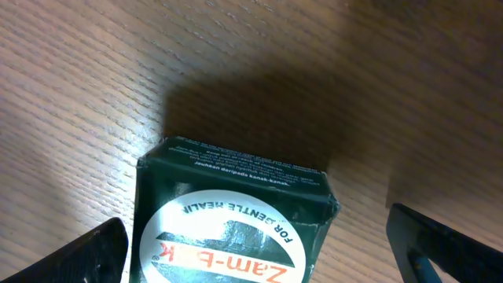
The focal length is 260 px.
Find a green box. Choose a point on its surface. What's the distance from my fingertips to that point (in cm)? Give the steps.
Where the fingertips would meet: at (248, 234), depth ≈ 9.5 cm
Green box: at (236, 209), depth ≈ 7.9 cm
Forward = object depth − fingertip depth = 7.9 − 9.5 = -1.6 cm
Right of the fingertips ≈ -0.4 cm
Down from the fingertips ≈ -1.3 cm
Distance = √(forward² + right² + down²) = √((-1.6)² + (-0.4)² + (-1.3)²) = 2.1 cm
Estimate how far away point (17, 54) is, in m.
0.09
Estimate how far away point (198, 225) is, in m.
0.08
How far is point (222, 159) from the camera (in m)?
0.09
